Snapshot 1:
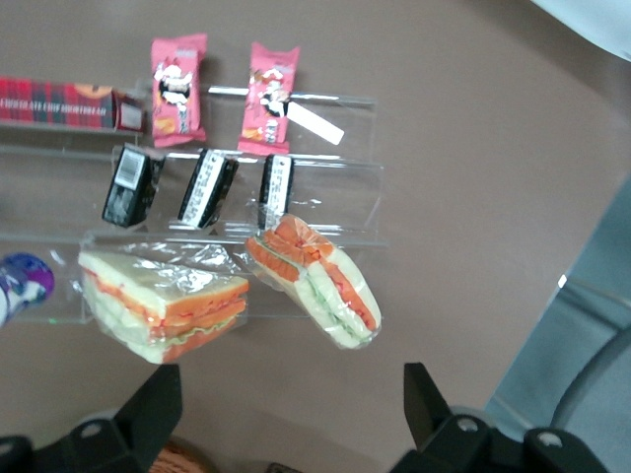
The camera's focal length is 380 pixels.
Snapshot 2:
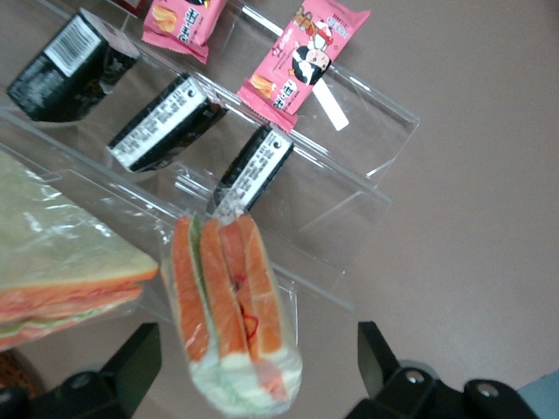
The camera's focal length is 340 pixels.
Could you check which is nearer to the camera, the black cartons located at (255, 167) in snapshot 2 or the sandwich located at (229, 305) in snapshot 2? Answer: sandwich
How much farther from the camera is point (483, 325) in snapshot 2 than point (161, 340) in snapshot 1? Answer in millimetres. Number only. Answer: 157
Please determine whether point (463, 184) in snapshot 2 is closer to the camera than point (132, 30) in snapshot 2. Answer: No.
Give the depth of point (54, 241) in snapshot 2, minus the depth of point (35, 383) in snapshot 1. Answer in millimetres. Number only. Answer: -331
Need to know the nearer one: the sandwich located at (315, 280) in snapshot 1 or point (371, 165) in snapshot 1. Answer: sandwich located at (315, 280) in snapshot 1
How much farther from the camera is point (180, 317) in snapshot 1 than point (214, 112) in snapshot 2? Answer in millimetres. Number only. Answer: 40
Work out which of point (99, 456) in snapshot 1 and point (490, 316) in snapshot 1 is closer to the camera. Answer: point (99, 456) in snapshot 1
